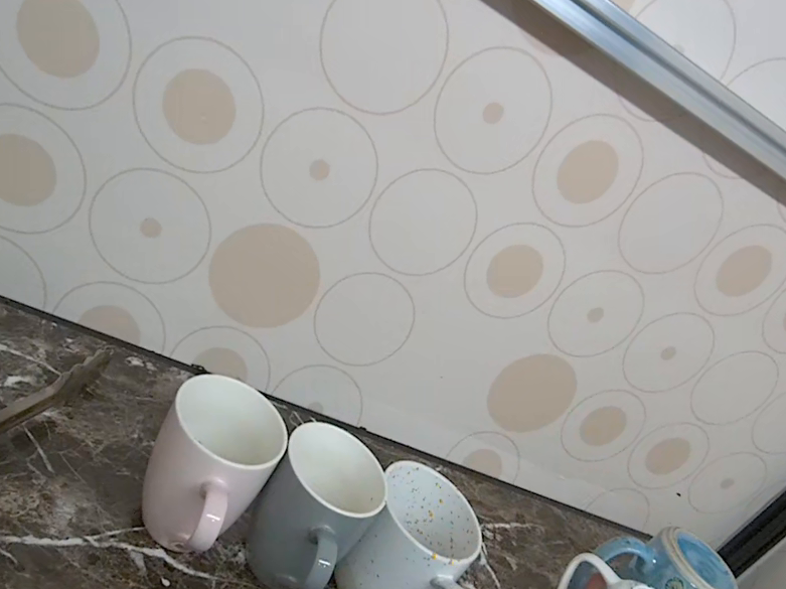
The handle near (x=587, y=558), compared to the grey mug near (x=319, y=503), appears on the right side in the image.
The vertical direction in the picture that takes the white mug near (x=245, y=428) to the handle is down.
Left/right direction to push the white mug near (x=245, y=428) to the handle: right.
